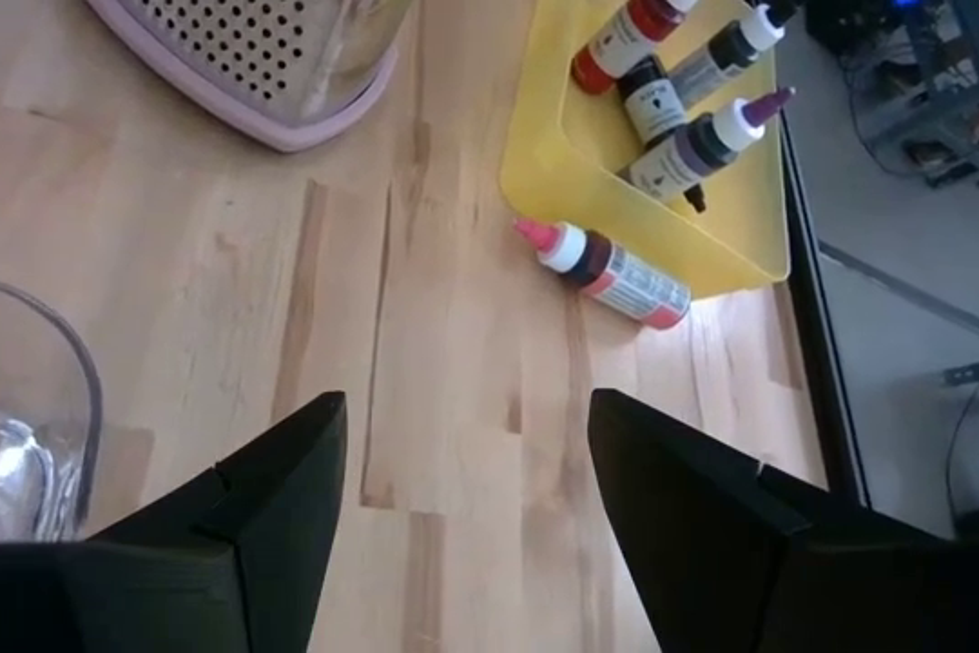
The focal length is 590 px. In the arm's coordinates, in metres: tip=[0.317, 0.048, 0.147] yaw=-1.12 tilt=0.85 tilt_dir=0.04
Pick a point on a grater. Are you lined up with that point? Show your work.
Grater: at (278, 62)
Going straight down, the gripper lands at: (288, 504)
Gap right in the picture ≈ -0.034 m
Gap up in the picture ≈ 0.169 m
Picture right, in the arm's axes = (cos(yaw), sin(yaw)) = (cos(-1.12), sin(-1.12)) = (0.436, -0.900)
Picture up, in the arm's axes = (-sin(yaw), cos(yaw)) = (0.900, 0.436)
Move = gap right × picture right + gap up × picture up = -0.034 × (0.436, -0.900) + 0.169 × (0.900, 0.436) = (0.137, 0.104) m
Target = tip + move = (0.317, 0.048) + (0.137, 0.104) = (0.454, 0.152) m
Length of the move = √(0.137² + 0.104²) = 0.172 m
Lined up (within 0.02 m)? 0.172 ≥ 0.02, so no
